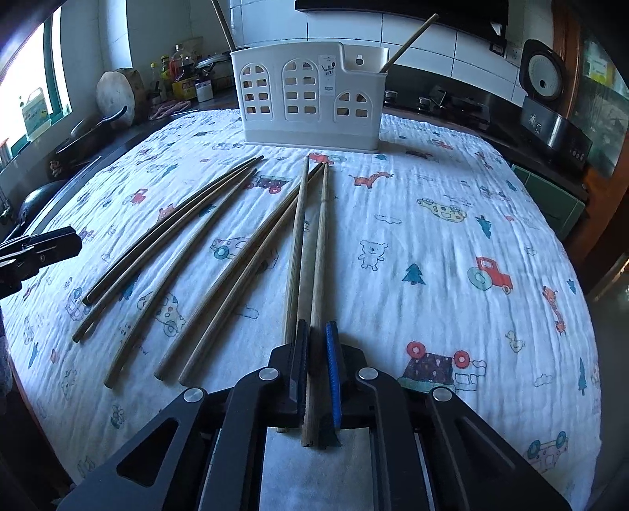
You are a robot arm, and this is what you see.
Question: What's the depth of the white holder at pixel (310, 98) in this frame (m)? No need to be exact.
Answer: about 0.23 meters

Question: The surface at (212, 142) and the surface at (412, 222): which is further from the camera?
Answer: the surface at (212, 142)

Question: So how much further back is the surface at (397, 183) than the surface at (293, 253), then (m)? No need to be exact.
Answer: about 0.06 meters

Question: Work out how far the surface at (488, 333) is from the camera's viewpoint. [m] No need to be exact.
Answer: about 0.12 meters

Question: Tell me which of the surface at (225, 227) and the surface at (206, 122) is more distant from the lens.
Answer: the surface at (206, 122)

